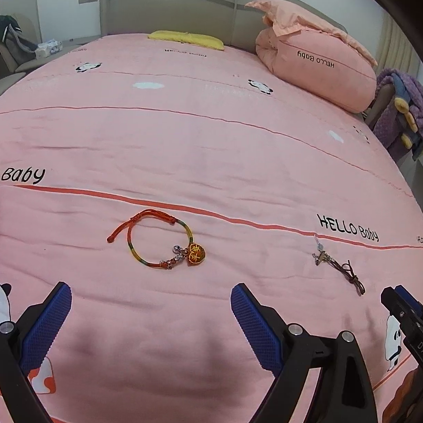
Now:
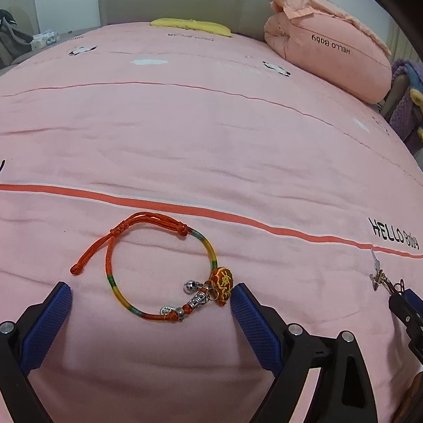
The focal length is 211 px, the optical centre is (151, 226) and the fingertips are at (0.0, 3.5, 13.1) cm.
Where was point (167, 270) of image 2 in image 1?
[163, 240]
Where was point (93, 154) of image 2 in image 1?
[113, 169]
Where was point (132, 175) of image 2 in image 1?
[140, 185]
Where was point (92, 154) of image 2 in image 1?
[112, 170]
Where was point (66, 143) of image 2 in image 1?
[92, 160]
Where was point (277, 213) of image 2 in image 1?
[235, 209]
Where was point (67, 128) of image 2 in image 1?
[90, 148]
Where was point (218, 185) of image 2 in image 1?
[195, 192]
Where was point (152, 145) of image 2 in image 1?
[153, 164]
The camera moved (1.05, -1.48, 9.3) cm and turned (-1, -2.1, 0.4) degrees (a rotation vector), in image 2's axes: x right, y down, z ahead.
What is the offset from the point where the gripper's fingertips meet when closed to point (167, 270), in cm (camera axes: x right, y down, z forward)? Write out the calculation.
Match in image 1: (163, 240)
Lens distortion: small
Corrected for the turn = (163, 240) rotated by (1, 2.1, -0.4) degrees = (171, 236)
Parallax in y = 236 − 270 = -34 px
Pixels from centre = 236 − 226 = 10 px
Depth = (focal length × move down − pixels from centre × move ahead) ÷ parallax = (211 × (-1.48) − 10 × 9.3) ÷ (-34) = (-312.28 − 93) ÷ (-34) = -405.28 ÷ (-34) = 11.9 cm
Right of the camera = (x − centre x) × depth ÷ focal length = (167 − 151) × 11.9 ÷ 211 = 0.9 cm
Down from the camera = (y − centre y) × depth ÷ focal length = (270 − 226) × 11.9 ÷ 211 = 2.5 cm
From the fingertips = (right, down, depth) − fingertips = (0.9, 2.5, 11.9) − (0.0, 3.5, 13.1) = (0.9, -1.0, -1.2) cm
Between the fingers? maybe
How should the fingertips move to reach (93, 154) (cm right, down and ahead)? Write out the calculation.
Match in image 1: (113, 169)
Lens distortion: too large to triangulate
Depth by eye ≈ 17.2 cm
Right of the camera ≈ -5.1 cm
Down from the camera ≈ -6.3 cm
From the fingertips = (right, down, depth) − fingertips = (-5.1, -6.3, 17.2) − (0.0, 3.5, 13.1) = (-5.1, -9.8, 4.1) cm
Between the fingers? no
